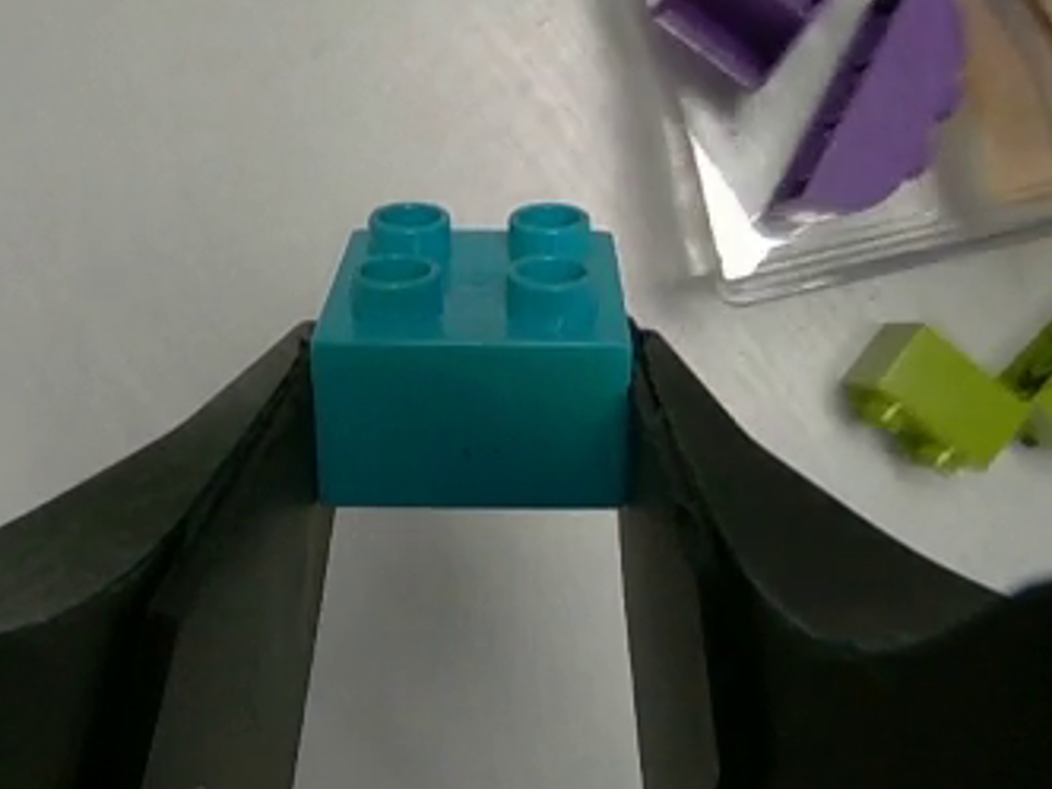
Q: What is the depth value of the cyan cube located at <473, 350>? [inches] Answer in a sentence.
A: The range from the camera to the cyan cube located at <473, 350> is 4.8 inches.
Q: Would you mind estimating how wide the cyan cube located at <473, 350> is? [inches] Answer in a sentence.
A: The cyan cube located at <473, 350> is approximately 1.2 inches in width.
